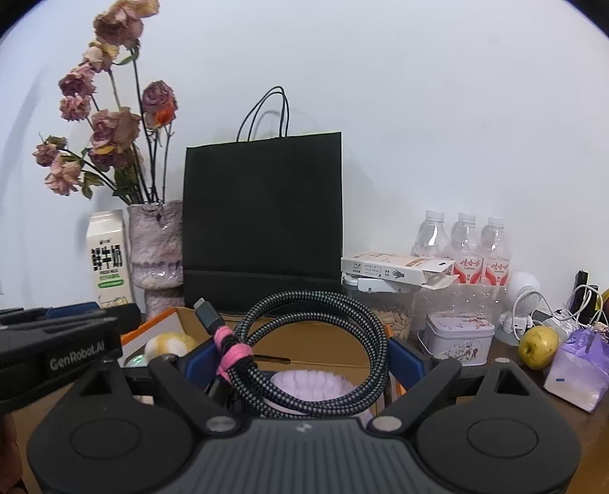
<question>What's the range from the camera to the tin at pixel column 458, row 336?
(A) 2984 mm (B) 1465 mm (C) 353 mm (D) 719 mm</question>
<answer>C</answer>
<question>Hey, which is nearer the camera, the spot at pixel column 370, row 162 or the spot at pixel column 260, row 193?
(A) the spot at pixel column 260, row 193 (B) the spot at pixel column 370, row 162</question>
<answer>A</answer>
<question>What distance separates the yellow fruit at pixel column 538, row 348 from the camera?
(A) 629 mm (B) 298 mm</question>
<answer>B</answer>
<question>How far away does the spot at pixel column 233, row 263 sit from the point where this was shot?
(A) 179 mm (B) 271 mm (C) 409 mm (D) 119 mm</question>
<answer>C</answer>
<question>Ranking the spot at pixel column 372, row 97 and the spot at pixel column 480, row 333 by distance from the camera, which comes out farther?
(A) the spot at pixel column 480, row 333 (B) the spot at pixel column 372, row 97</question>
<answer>B</answer>
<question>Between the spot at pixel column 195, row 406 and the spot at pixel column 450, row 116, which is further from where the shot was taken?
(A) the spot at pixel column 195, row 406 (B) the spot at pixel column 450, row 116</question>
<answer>B</answer>
